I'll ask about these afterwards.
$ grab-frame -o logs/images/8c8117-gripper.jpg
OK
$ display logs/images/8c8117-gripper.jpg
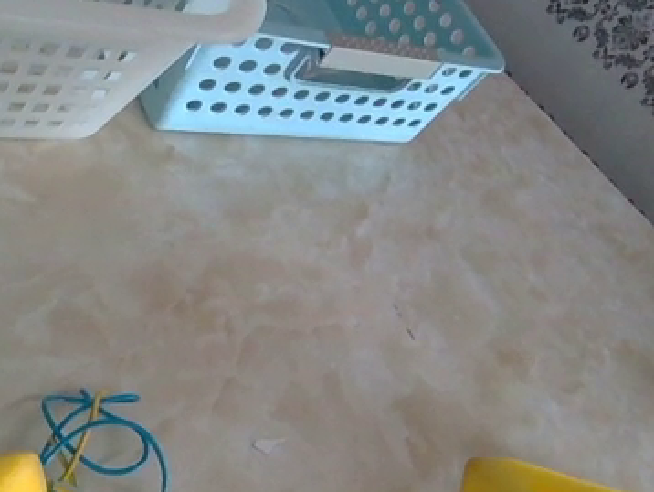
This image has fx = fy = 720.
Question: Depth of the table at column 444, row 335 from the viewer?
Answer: Somewhere near 38.9 cm.

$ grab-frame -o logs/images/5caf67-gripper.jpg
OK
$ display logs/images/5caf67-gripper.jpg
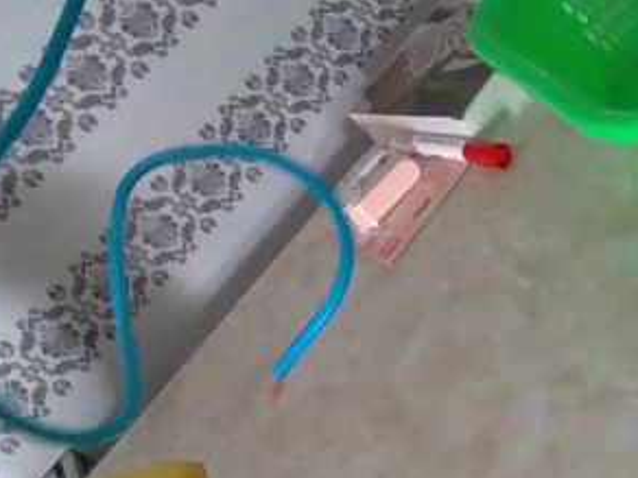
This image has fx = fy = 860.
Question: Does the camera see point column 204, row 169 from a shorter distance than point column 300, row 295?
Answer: No.

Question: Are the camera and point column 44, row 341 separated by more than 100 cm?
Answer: No.

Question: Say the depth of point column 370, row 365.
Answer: 53.8 cm.

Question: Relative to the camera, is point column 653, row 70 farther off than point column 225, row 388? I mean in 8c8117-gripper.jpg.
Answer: Yes.

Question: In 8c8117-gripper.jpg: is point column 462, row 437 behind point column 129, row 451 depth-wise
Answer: Yes.

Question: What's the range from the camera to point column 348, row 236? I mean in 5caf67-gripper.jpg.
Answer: About 66.4 cm from the camera.

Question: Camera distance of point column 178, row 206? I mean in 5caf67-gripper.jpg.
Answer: The depth is 76.8 cm.

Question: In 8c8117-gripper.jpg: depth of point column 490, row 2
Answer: Roughly 71.0 cm.

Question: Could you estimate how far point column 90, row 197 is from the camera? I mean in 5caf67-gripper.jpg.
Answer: I'd estimate 74.1 cm.

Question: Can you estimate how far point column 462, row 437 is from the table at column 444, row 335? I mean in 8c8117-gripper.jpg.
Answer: Around 5.7 cm, point to point.

